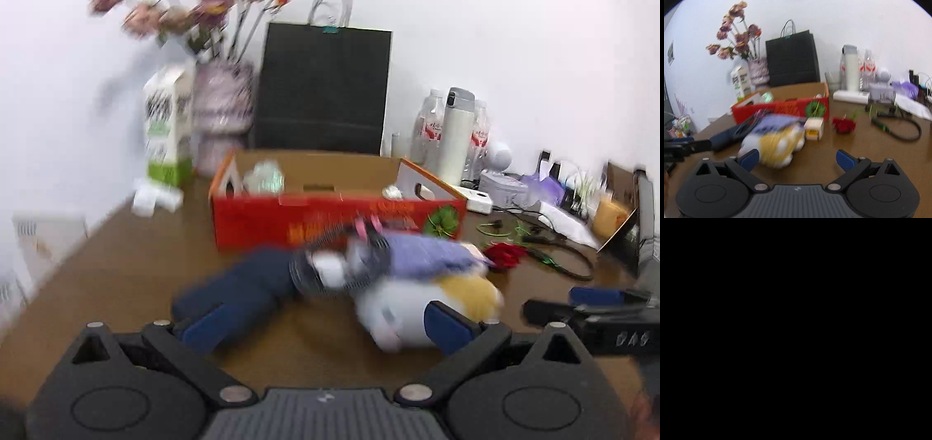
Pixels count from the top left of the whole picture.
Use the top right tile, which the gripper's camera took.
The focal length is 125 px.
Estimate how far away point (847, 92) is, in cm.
48.8
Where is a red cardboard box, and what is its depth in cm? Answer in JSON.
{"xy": [791, 107], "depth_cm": 36.0}
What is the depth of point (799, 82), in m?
0.595
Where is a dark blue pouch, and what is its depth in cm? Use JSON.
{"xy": [723, 137], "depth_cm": 30.2}
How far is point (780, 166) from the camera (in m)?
0.210
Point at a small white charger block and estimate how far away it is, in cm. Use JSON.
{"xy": [813, 128], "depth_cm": 27.3}
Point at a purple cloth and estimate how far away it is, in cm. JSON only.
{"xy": [776, 122], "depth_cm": 24.9}
